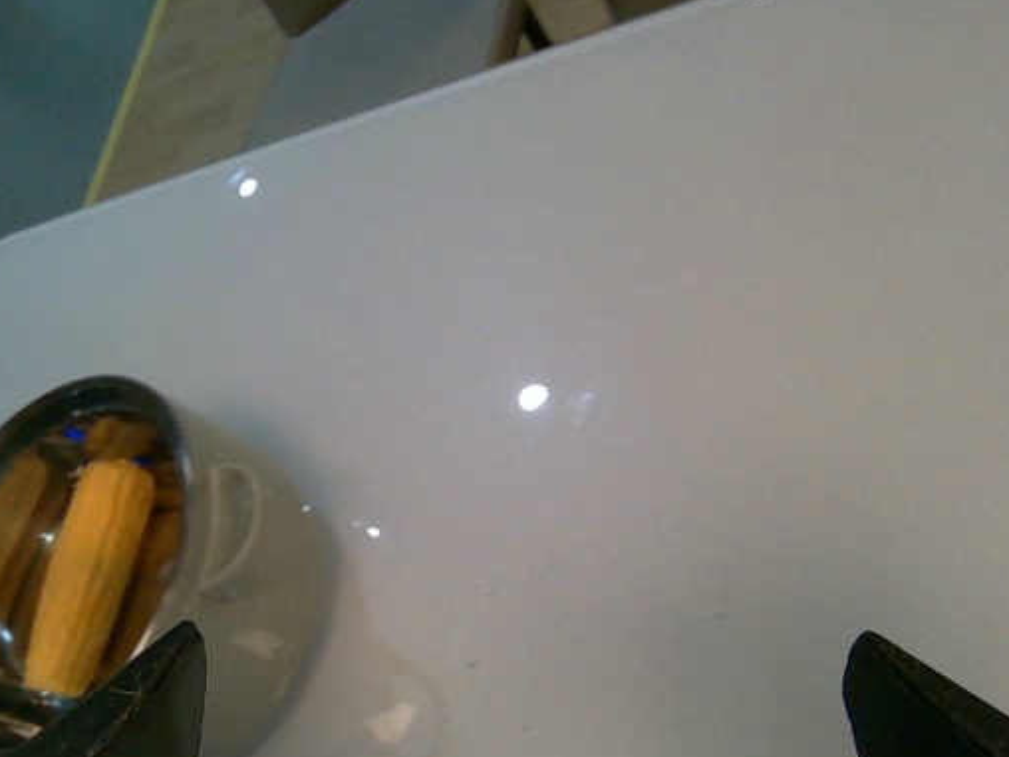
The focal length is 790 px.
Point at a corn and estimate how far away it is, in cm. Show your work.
Pixel: (94, 553)
Edge pixels: (52, 691), (122, 462)
Size in pixels = √((122 − 52)² + (691 − 462)²) = 239 px
Actual size ≈ 14.6 cm
Distance = focal length × actual size ÷ size in pixels = 790 × 14.6 ÷ 239 = 48.3 cm
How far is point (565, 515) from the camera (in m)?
0.470
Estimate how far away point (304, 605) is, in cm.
47.4
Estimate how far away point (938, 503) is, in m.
0.390
